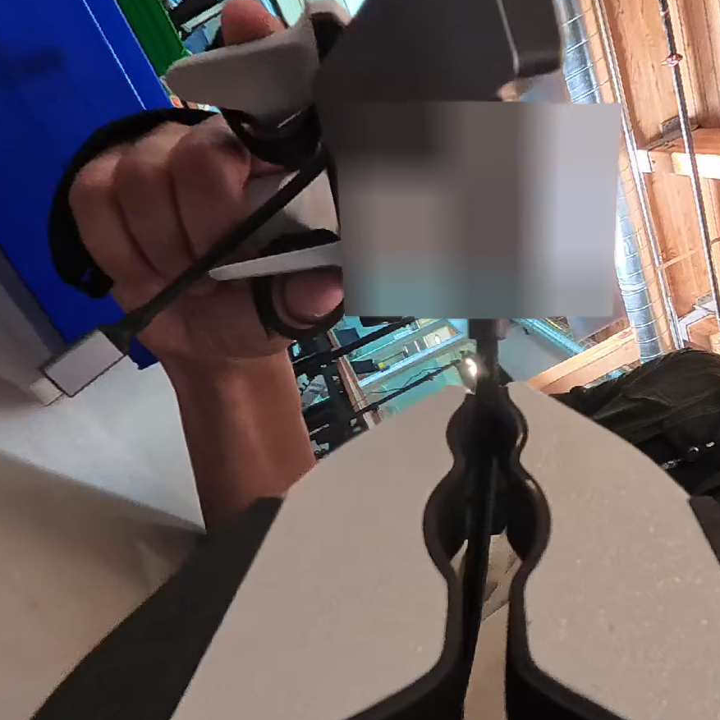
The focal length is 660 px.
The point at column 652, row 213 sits 4.418 m from the camera.
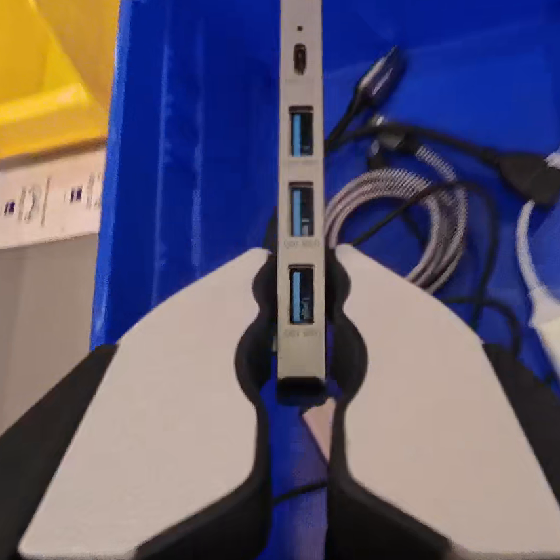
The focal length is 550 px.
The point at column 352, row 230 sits 0.274 m from the camera.
